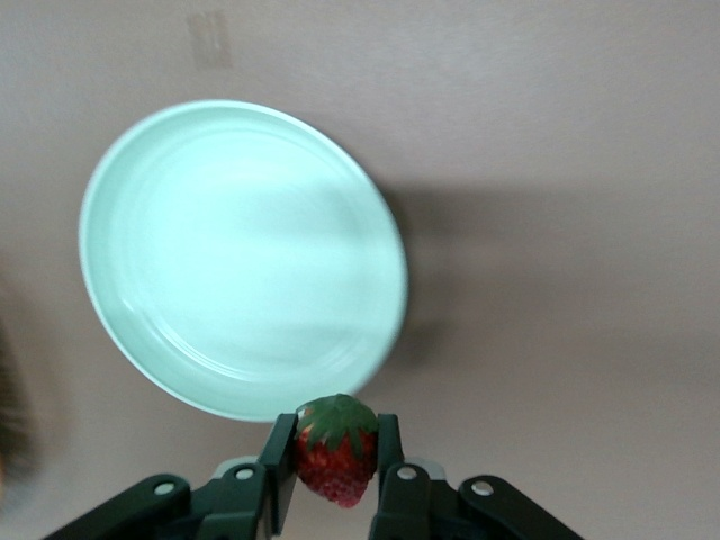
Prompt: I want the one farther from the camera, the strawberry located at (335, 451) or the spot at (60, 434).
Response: The spot at (60, 434).

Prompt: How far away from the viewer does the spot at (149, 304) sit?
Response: 28.9 cm.

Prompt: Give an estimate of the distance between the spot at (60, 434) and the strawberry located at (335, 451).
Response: 32.4 cm.

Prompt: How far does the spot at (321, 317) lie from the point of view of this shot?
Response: 28.1 cm.

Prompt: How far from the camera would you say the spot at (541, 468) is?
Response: 29.9 cm.

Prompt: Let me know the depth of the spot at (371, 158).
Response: 25.1 cm.

